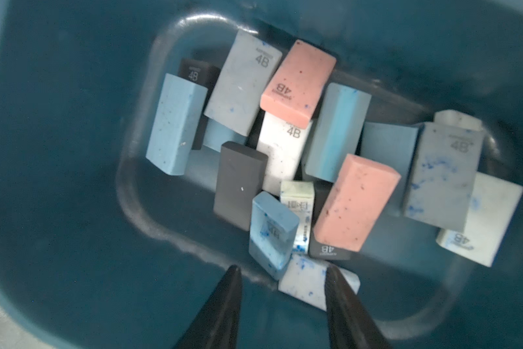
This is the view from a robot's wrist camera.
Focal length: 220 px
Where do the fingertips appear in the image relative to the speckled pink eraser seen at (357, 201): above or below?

below

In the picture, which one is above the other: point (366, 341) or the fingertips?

the fingertips

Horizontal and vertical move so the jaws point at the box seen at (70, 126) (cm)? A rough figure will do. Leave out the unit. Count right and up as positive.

-10, 5

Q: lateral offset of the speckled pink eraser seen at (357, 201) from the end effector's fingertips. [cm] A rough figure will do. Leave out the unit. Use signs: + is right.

3

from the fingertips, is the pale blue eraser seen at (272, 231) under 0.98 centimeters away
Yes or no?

no

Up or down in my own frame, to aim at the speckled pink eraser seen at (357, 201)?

up

